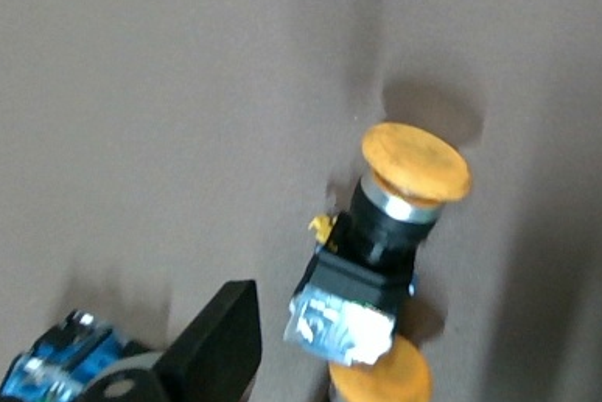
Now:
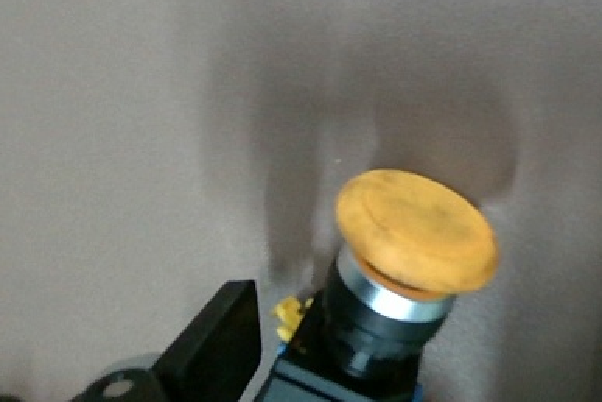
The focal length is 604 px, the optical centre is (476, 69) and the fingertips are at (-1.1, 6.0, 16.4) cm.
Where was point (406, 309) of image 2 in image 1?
[409, 213]
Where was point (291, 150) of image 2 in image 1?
[322, 110]
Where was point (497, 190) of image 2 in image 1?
[470, 139]
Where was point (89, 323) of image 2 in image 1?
[166, 242]
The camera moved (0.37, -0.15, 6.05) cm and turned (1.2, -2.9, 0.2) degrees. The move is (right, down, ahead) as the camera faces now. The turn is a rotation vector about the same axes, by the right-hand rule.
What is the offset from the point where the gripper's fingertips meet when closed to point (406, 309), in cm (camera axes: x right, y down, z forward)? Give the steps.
In image 1: (409, 213)
Lens distortion: small
With the camera's turn undone = (409, 213) rotated by (-1.2, 2.9, -0.2) degrees = (440, 226)
Shift in y = 226 - 309 = -83 px
Pixels from centre = 226 - 69 = 157 px
Depth = (focal length * move down - pixels from centre * move ahead) / shift = (604 * (-0.15) - 157 * 6.05) / (-83) = (-90.6 - 949.85) / (-83) = -1040.45 / (-83) = 12.5 cm
Right of the camera = (x - centre x) * depth / focal length = (406 - 476) * 12.5 / 604 = -1.4 cm
Down from the camera = (y - centre y) * depth / focal length = (309 - 69) * 12.5 / 604 = 5.0 cm
Offset = (right, down, depth) - fingertips = (-1.4, 5.0, 12.5) - (-1.1, 6.0, 16.4) = (-0.3, -1.0, -3.9) cm
Would the fingertips close on that exact spot? maybe
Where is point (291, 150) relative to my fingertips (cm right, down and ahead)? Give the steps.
In image 1: (322, 110)
Lens distortion: small
With the camera's turn undone = (322, 110) rotated by (-1.2, 2.9, -0.2) degrees = (354, 123)
Shift in x = 354 - 291 = 63 px
Pixels from centre = 354 - 476 = -122 px
Depth = (focal length * move right - pixels from centre * move ahead) / shift = (604 * 0.37 - (-122) * 6.05) / 63 = (223.48 - (-738.1)) / 63 = 961.58 / 63 = 15.3 cm
Right of the camera = (x - centre x) * depth / focal length = (291 - 476) * 15.3 / 604 = -4.7 cm
Down from the camera = (y - centre y) * depth / focal length = (150 - 69) * 15.3 / 604 = 2.1 cm
Offset = (right, down, depth) - fingertips = (-4.7, 2.1, 15.3) - (-1.1, 6.0, 16.4) = (-3.6, -3.9, -1.1) cm
Would the fingertips close on that exact spot? no
